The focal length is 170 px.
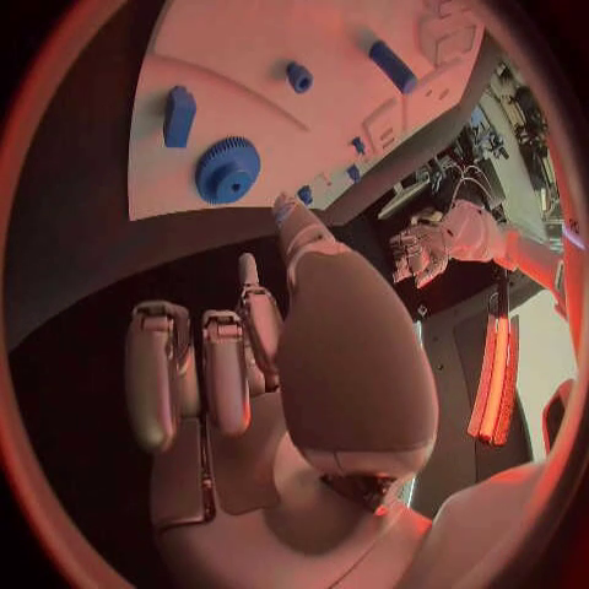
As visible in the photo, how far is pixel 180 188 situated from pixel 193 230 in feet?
0.248

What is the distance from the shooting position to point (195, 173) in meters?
0.114

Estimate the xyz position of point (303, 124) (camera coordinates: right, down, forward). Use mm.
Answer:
(13, -131, 128)

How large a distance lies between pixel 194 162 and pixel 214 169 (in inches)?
0.70

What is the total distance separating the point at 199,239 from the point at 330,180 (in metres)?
0.237

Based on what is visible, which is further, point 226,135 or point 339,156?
point 339,156

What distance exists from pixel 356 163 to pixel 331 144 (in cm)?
11.0

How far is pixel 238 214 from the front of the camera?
22.7 centimetres

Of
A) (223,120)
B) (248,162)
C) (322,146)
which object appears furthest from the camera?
(322,146)

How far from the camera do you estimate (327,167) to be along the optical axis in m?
0.225

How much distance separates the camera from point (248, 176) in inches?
5.07

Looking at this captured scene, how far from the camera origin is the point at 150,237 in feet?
0.456

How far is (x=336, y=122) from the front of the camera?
141mm

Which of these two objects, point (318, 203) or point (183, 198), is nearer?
point (183, 198)

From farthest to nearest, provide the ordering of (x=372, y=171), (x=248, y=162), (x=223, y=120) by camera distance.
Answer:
(x=372, y=171)
(x=248, y=162)
(x=223, y=120)

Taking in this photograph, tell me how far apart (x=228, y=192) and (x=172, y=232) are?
0.090 meters

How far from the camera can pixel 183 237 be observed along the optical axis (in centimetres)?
18.3

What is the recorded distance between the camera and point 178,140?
6.3 centimetres

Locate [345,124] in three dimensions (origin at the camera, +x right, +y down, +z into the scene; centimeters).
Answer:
(6.6, -16.1, 15.0)

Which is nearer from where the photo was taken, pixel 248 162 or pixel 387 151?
pixel 248 162

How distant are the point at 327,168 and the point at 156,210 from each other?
0.765 feet

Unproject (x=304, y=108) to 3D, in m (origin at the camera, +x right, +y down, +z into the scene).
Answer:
(0.013, -0.131, 0.110)

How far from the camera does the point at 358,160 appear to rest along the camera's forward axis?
0.810 feet
